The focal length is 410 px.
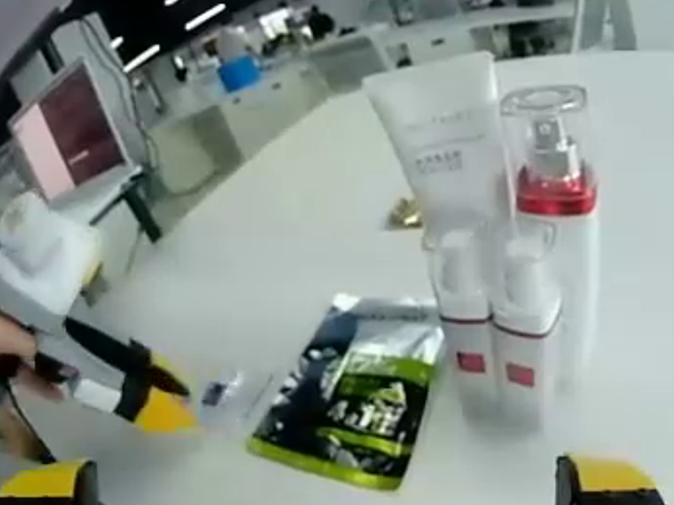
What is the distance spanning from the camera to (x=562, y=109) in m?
0.140

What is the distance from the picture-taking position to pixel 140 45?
13.579 ft

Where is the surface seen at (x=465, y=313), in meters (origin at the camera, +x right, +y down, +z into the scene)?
(0.058, 0.027, 0.179)

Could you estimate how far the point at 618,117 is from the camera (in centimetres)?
47.4

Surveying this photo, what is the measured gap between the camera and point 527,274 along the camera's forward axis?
0.151 meters

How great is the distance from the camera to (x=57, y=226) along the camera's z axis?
0.691 ft

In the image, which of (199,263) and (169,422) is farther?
(199,263)

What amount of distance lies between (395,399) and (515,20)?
251.6cm

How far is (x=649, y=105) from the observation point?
477 millimetres

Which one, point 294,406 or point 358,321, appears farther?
point 358,321

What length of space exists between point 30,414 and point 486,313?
1.807ft

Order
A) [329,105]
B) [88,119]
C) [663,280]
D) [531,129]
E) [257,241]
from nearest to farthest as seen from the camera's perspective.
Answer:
1. [531,129]
2. [663,280]
3. [257,241]
4. [88,119]
5. [329,105]

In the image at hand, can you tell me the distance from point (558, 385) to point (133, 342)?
0.313 meters

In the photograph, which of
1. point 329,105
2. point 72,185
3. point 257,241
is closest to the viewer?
point 257,241

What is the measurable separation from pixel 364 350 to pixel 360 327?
0.093ft

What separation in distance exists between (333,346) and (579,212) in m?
0.214

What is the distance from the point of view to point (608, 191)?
1.143 feet

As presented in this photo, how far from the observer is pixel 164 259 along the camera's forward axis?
62.5 cm

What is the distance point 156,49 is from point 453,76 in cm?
520.2

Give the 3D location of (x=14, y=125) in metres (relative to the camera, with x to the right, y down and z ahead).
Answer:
(-0.691, -0.295, 0.662)

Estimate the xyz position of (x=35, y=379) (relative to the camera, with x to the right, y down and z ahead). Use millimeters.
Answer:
(-228, 92, 240)

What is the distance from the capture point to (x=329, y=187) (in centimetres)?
60.5

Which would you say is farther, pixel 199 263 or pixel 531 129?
pixel 199 263
